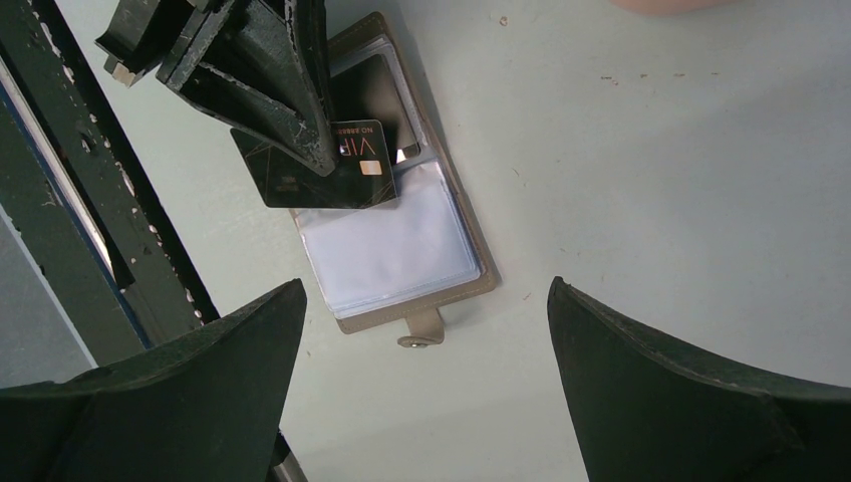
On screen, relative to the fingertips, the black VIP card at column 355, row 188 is higher.
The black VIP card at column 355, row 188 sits 0.232m from the camera.
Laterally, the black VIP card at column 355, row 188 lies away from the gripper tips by 0.038m left.
